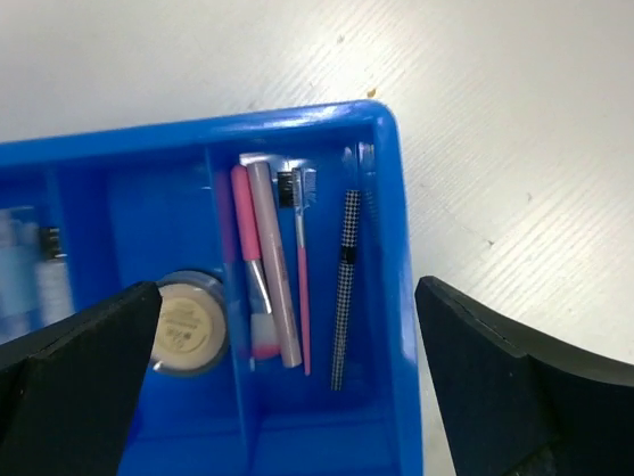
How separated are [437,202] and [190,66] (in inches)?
6.91

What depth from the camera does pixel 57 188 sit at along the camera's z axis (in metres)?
0.226

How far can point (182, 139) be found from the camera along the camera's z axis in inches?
7.75

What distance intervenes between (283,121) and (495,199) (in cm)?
15.7

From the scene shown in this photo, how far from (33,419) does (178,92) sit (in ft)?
0.768

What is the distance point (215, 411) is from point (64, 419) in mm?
225

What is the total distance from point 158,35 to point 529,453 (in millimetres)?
285

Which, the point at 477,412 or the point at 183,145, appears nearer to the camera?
the point at 477,412

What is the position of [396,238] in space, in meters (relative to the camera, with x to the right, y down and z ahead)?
(0.036, 0.000, 0.206)

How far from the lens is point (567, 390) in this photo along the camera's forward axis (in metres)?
0.066

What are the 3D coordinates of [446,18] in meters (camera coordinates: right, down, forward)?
(0.078, -0.133, 0.271)

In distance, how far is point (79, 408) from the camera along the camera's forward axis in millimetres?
96

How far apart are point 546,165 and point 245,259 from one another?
19.6 centimetres

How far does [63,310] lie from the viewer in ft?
0.835

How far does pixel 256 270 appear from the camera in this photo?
277 mm

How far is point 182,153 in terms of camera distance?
22.8 centimetres

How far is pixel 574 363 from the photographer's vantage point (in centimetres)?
7.8

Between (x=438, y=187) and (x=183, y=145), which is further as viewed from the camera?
(x=438, y=187)

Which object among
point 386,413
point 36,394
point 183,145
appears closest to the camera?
point 36,394

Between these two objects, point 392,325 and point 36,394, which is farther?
point 392,325

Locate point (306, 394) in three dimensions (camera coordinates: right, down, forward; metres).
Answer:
(-0.007, 0.102, 0.296)

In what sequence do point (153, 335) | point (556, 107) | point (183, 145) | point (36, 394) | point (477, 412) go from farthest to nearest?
point (556, 107), point (183, 145), point (153, 335), point (477, 412), point (36, 394)

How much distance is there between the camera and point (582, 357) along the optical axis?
8.3 centimetres
